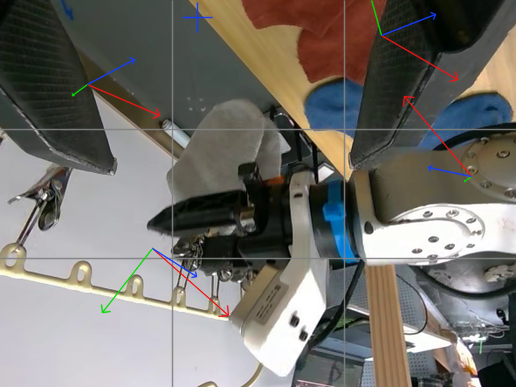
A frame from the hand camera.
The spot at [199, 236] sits 24.5 cm from the camera.
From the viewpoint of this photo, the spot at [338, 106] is 37.9 cm away.
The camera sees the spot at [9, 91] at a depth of 6.4 cm.
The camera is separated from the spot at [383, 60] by 7.7 cm.
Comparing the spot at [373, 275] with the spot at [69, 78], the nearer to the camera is the spot at [69, 78].
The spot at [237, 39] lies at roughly 32.4 cm from the camera.
